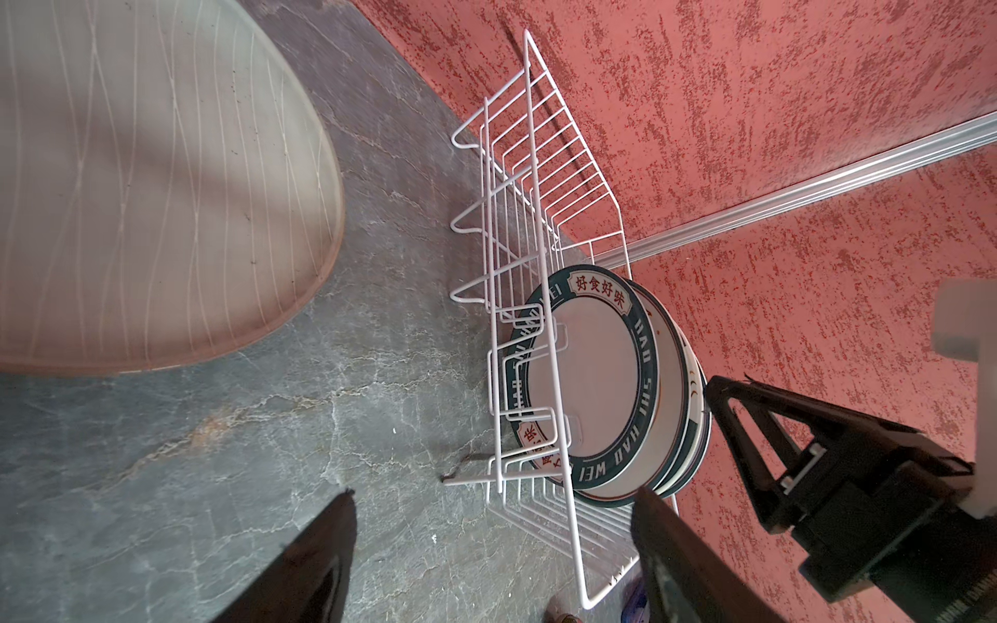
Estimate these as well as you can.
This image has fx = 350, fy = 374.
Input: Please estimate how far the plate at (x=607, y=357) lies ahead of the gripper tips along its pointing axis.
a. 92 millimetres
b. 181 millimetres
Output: b
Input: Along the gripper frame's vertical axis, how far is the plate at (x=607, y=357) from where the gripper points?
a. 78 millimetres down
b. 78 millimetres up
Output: a
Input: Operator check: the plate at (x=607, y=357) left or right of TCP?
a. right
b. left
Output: a
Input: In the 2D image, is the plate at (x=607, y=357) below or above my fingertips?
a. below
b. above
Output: b
